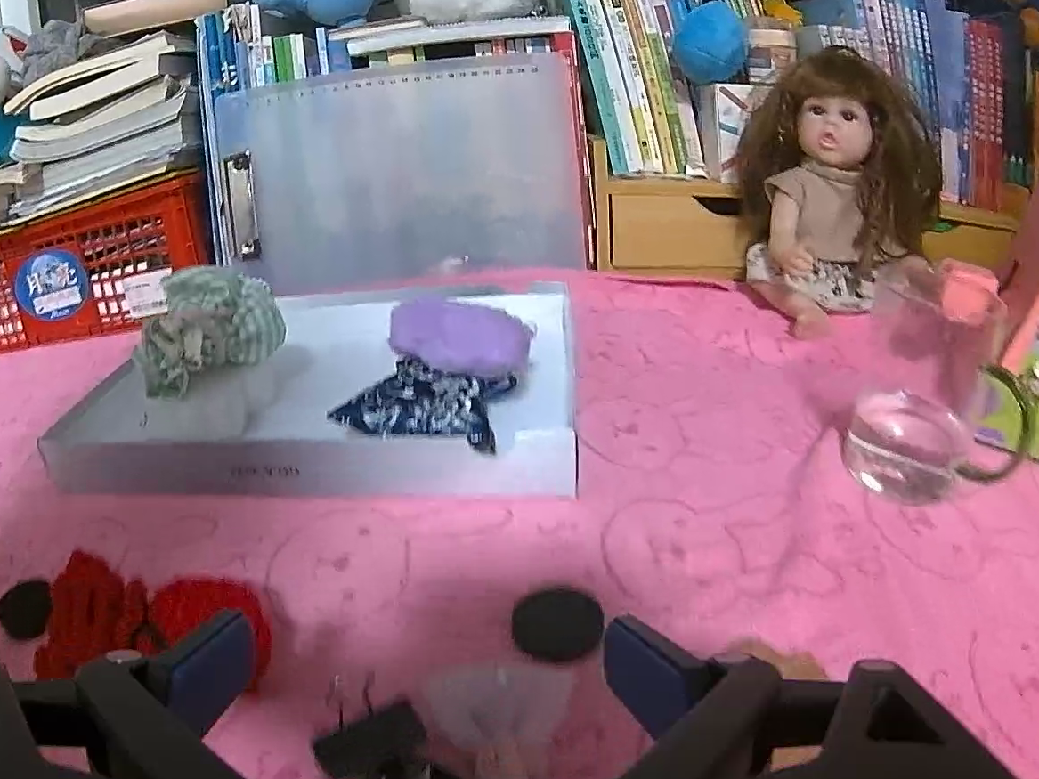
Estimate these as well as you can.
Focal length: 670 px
With the origin at the doll and x increasing to the right in the image, is the purple plush toy's x coordinate negative or positive? negative
Rotate the picture 90 degrees clockwise. Does the purple plush toy end up above or below the doll? above
